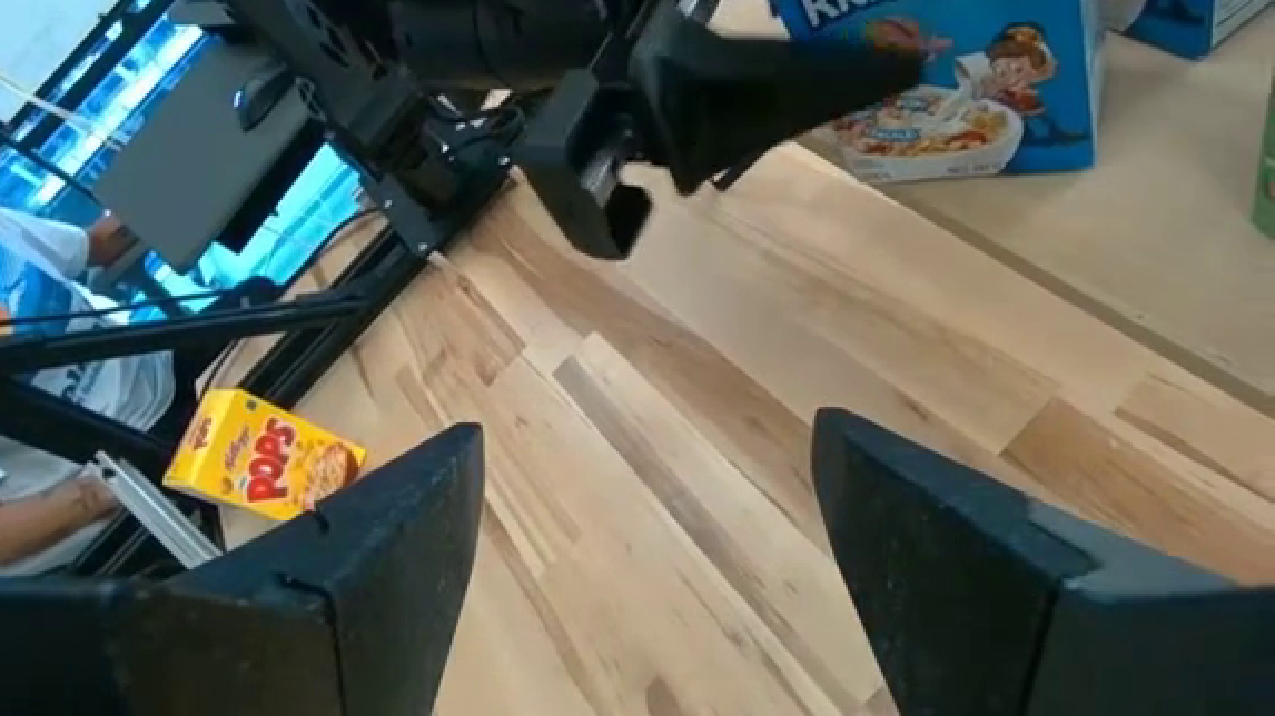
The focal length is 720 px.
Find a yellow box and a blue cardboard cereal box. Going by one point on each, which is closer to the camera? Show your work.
Yellow box: pixel (259, 461), depth: about 51.2 cm
Blue cardboard cereal box: pixel (1189, 14), depth: about 36.2 cm
Depths: 36.2 < 51.2
Closer to the camera: blue cardboard cereal box
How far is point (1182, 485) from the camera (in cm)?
28.9
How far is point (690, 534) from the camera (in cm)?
39.6
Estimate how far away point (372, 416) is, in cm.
60.7
